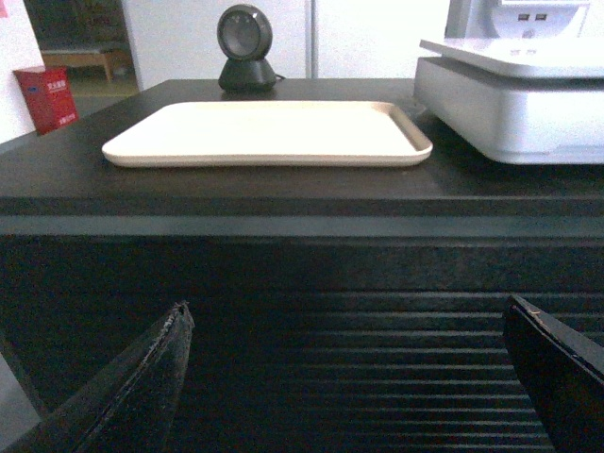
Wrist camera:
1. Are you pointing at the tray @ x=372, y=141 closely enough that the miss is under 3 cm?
nope
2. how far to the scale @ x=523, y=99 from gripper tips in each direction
right 14.7 cm, up 1.5 cm, forward 21.1 cm
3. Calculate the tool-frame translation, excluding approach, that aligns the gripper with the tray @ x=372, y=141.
right 5.8 cm, down 5.1 cm
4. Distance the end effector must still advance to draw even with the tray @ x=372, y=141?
32.4 cm
